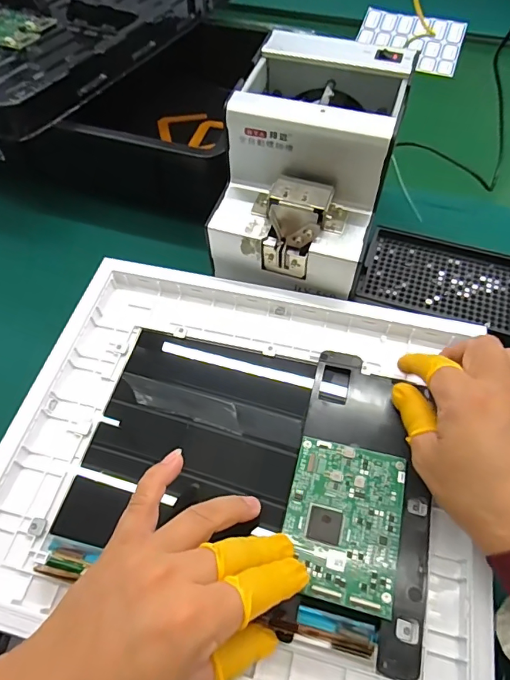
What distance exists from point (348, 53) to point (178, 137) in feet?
0.807

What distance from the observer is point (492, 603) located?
258 mm

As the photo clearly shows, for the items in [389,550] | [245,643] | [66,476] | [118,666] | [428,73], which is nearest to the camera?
[118,666]

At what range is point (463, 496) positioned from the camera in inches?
9.80

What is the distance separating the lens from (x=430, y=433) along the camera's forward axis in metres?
0.281

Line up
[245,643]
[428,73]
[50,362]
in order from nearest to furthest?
[245,643] → [50,362] → [428,73]

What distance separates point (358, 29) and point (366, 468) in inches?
27.25

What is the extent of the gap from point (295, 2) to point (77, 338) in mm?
661

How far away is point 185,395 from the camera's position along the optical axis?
1.036 meters

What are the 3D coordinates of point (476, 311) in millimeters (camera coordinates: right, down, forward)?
(190, -24, 392)

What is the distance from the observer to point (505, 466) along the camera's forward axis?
239 mm

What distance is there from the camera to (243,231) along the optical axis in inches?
13.99

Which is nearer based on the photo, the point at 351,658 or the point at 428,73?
the point at 351,658

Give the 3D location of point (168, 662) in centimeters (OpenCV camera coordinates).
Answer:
(-3.7, 13.8, 19.5)

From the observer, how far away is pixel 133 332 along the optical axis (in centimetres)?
37.7

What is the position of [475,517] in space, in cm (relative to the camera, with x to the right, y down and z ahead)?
(11.8, 9.5, 24.4)

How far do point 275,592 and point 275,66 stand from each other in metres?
0.385

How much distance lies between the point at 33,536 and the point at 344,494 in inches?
7.98

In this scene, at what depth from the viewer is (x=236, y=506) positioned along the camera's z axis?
26.6 centimetres

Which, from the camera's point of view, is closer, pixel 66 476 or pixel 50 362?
pixel 66 476

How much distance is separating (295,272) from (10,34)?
1.479 ft

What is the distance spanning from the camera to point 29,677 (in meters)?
0.199

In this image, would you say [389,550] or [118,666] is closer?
[118,666]
